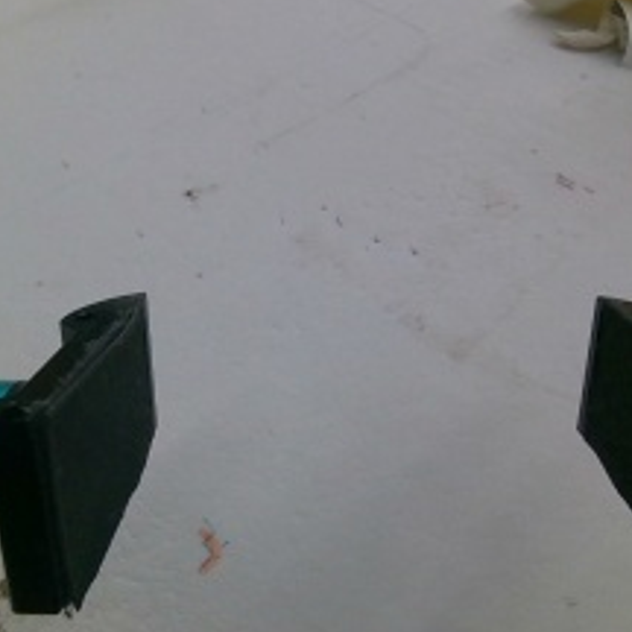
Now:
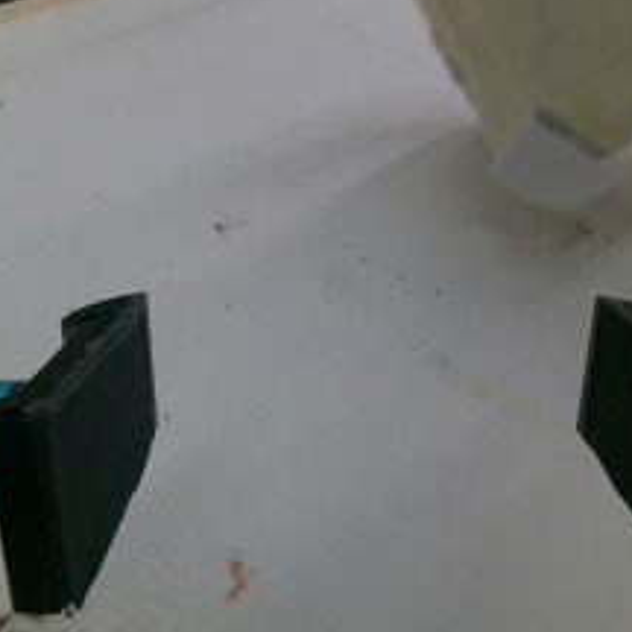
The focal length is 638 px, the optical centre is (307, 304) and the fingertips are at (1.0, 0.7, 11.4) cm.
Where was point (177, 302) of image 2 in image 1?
[147, 273]
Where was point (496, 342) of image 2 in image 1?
[473, 302]
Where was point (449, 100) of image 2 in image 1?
[427, 53]
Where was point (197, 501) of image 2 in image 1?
[168, 474]
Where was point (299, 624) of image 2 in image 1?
[273, 593]
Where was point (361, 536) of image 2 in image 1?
[335, 503]
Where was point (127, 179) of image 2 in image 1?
[95, 148]
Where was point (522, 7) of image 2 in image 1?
out of view
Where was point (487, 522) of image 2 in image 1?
[464, 484]
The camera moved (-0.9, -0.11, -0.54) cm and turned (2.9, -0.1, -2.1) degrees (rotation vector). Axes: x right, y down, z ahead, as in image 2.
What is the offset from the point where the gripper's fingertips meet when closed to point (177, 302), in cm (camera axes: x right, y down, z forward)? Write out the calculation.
Match in image 1: (147, 273)
Lens distortion: small
With the camera's turn undone = (147, 273) rotated by (-2.9, 0.1, 2.1) degrees = (149, 300)
Shift in x = 149 - 177 = -28 px
Pixels from centre = 149 - 307 = -158 px
Depth = (focal length · move right - pixels from centre · move ahead) / shift = (638 · (-0.9) - (-158) · (-0.54)) / (-28) = (-574.2 - 85.32) / (-28) = -659.52 / (-28) = 23.6 cm
Right of the camera = (x - centre x) · depth / focal length = (177 - 307) · 23.6 / 638 = -4.8 cm
Down from the camera = (y - centre y) · depth / focal length = (302 - 304) · 23.6 / 638 = -0.1 cm
Offset = (right, down, depth) - fingertips = (-4.8, -0.1, 23.6) - (1.0, 0.7, 11.4) = (-5.8, -0.8, 12.2) cm
Between the fingers? no
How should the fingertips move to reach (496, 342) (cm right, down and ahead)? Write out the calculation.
Match in image 1: (473, 302)
Lens distortion: small
With the camera's turn undone = (473, 302) rotated by (-2.9, 0.1, 2.1) degrees = (474, 340)
Shift in x = 474 - 496 = -22 px
Pixels from centre = 474 - 307 = 167 px
Depth = (focal length · move right - pixels from centre · move ahead) / shift = (638 · (-0.9) - 167 · (-0.54)) / (-22) = (-574.2 - (-90.18)) / (-22) = -484.02 / (-22) = 22.0 cm
Right of the camera = (x - centre x) · depth / focal length = (496 - 307) · 22.0 / 638 = 6.5 cm
Down from the camera = (y - centre y) · depth / focal length = (342 - 304) · 22.0 / 638 = 1.3 cm
Offset = (right, down, depth) - fingertips = (6.5, 1.3, 22.0) - (1.0, 0.7, 11.4) = (5.5, 0.6, 10.6) cm
Between the fingers? no
